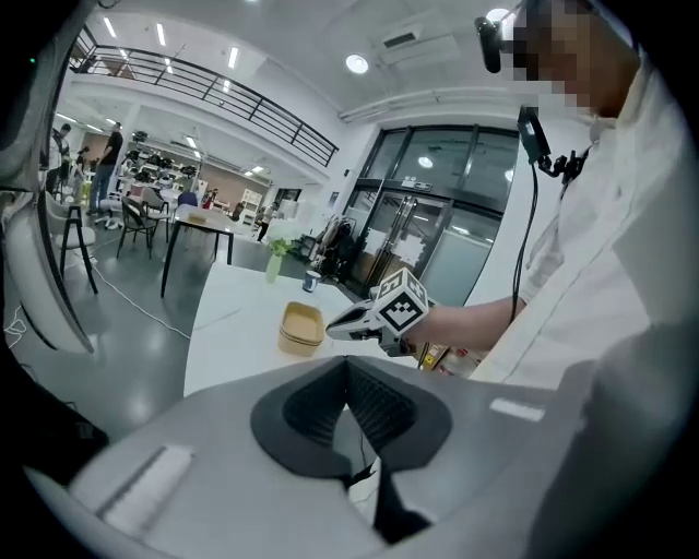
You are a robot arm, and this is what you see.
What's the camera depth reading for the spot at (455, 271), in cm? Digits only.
218

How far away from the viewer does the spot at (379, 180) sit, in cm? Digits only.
319

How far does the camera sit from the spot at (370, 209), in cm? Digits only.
331

